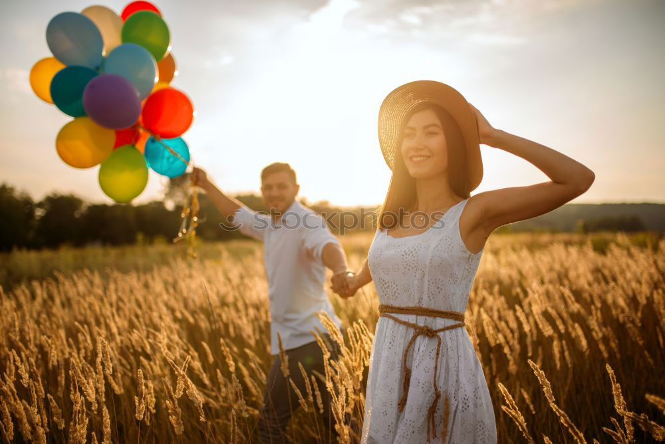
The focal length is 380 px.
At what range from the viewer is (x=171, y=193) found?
3.11 metres

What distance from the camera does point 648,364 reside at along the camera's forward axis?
10.1 ft

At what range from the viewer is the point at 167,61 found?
340 centimetres

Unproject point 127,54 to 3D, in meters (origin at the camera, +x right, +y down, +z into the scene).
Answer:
(-1.45, -1.18, 2.70)

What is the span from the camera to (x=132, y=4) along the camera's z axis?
3273 millimetres

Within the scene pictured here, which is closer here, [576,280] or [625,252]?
[576,280]

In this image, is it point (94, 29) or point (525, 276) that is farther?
point (525, 276)

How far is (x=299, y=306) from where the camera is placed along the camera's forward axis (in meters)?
2.83

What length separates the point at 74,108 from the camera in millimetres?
2777

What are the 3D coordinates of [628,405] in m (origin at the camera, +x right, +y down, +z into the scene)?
(2.11, 1.31, 2.73)

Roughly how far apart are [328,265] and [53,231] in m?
49.1

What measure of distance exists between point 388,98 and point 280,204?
4.39 feet

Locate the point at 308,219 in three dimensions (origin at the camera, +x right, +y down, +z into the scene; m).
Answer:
(-0.18, -0.02, 2.97)

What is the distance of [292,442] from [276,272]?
3.81ft

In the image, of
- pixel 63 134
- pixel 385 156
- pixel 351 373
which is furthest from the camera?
pixel 63 134

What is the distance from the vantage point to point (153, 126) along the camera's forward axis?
2.92 m

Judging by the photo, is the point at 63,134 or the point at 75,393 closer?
the point at 75,393

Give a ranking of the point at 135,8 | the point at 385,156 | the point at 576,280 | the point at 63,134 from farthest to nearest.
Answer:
the point at 576,280 → the point at 135,8 → the point at 63,134 → the point at 385,156

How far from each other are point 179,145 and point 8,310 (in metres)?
2.06

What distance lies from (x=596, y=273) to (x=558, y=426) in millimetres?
4200

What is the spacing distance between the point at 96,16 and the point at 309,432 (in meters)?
3.50

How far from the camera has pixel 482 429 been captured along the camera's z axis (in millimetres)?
1523

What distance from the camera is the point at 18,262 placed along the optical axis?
9.84 metres
